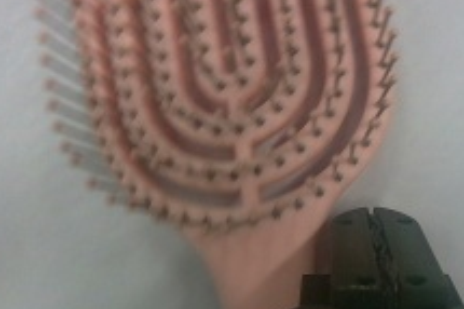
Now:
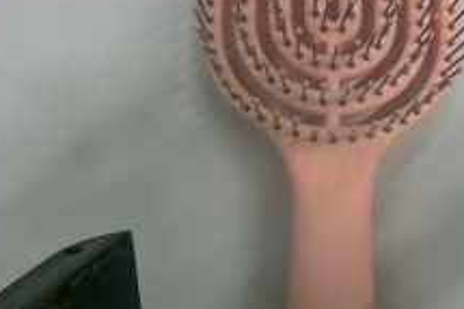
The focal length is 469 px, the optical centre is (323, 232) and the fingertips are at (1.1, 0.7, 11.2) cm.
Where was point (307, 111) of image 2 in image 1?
[217, 192]
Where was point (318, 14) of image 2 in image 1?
[210, 69]
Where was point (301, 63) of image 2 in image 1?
[199, 135]
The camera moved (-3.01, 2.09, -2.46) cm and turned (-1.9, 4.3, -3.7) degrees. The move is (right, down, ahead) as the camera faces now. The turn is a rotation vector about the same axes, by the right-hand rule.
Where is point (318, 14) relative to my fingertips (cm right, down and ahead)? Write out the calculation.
In image 1: (210, 69)
Lens distortion: small
Without the rotation = (210, 69) rotated by (1.9, -4.3, 3.7) degrees = (182, 39)
Disparity in x = 182 - 318 = -136 px
Pixels from centre = 182 - 323 = -141 px
Depth = (focal length · move right - pixels from centre · move ahead) / disparity = (469 · (-3.01) - (-141) · (-2.46)) / (-136) = (-1411.69 - 346.86) / (-136) = -1758.55 / (-136) = 12.9 cm
Right of the camera = (x - centre x) · depth / focal length = (318 - 323) · 12.9 / 469 = -0.1 cm
Down from the camera = (y - centre y) · depth / focal length = (14 - 232) · 12.9 / 469 = -6.0 cm
Offset = (right, down, depth) - fingertips = (-0.1, -6.0, 12.9) - (1.1, 0.7, 11.2) = (-1.2, -6.7, 1.7) cm
Is that point where the fingertips would close? no
